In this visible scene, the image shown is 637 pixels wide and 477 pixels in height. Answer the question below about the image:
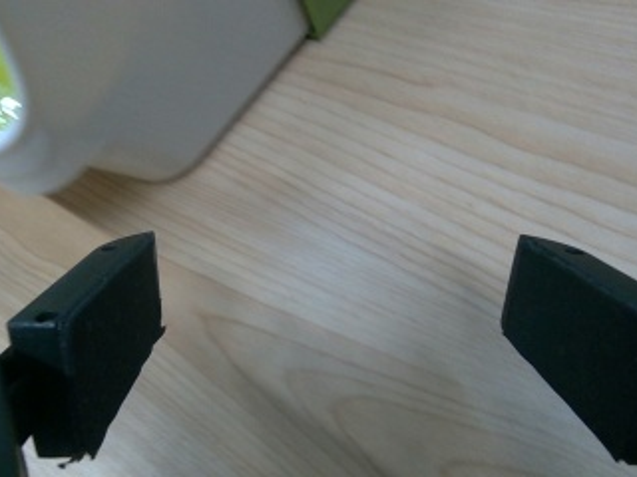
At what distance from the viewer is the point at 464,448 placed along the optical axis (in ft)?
0.36

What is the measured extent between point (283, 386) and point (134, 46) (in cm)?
10.3

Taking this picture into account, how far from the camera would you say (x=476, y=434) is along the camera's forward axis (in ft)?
0.37

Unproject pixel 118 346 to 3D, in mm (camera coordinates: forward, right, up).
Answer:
(66, -32, -17)

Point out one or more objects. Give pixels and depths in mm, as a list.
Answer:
- white wall (156,80): 127 mm

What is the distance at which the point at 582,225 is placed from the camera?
143mm

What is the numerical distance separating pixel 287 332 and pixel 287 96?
0.341 feet

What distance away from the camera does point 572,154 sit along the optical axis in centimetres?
15.8

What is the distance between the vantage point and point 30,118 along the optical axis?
9.5 centimetres

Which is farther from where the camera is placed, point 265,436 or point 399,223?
point 399,223

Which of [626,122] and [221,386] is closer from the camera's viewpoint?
[221,386]

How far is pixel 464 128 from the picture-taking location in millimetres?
167

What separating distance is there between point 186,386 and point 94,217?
0.247ft

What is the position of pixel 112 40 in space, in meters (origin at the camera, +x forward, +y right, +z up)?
(0.108, -0.053, 0.051)

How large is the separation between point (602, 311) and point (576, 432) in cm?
5.9

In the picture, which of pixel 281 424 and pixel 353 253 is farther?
pixel 353 253

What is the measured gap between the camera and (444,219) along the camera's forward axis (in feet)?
0.48

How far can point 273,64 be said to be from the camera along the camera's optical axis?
7.19 inches
